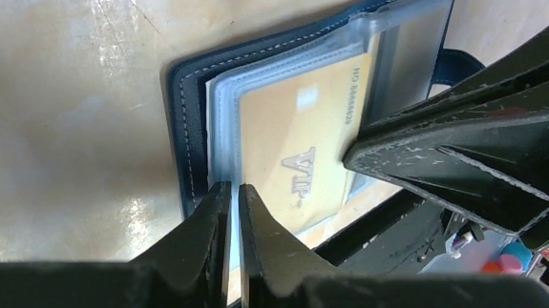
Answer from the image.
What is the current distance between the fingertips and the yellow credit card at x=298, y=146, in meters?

0.032 m

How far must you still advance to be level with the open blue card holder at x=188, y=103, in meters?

0.008 m

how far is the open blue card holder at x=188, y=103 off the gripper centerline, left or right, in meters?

Left by 0.013 m

